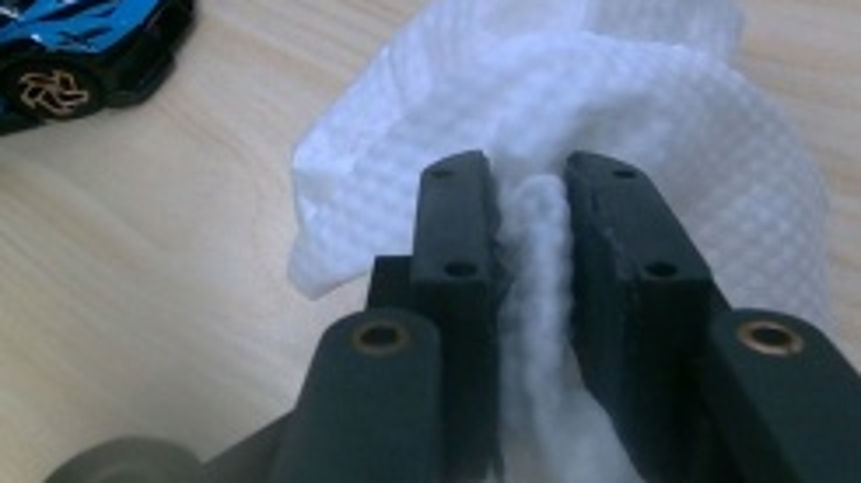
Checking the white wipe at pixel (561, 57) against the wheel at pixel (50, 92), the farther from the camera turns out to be the wheel.
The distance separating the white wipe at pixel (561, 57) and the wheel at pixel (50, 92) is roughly 14.1 cm.
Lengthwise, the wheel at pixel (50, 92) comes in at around 2.4 cm.
